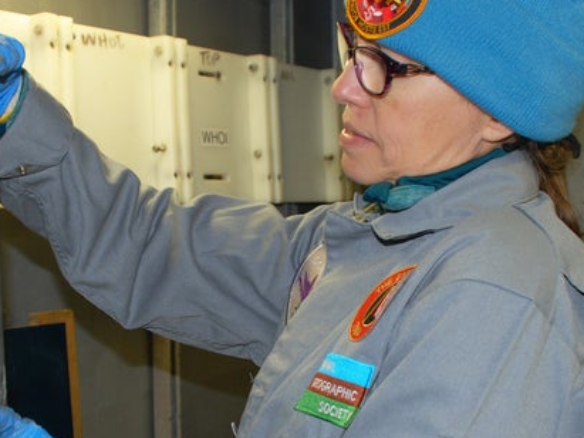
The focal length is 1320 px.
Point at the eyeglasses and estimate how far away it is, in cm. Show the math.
Position in the image: (374, 64)
Edges: (338, 30), (431, 74)
Size in the image = sqrt((431 - 338)^2 + (74 - 30)^2) = 103 px
True size: about 9.9 cm
Depth = focal length * true size / size in the image = 1320 * 9.9 / 103 = 126.9 cm
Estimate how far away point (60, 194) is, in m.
1.412
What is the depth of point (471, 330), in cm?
109.0
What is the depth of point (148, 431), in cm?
224.3
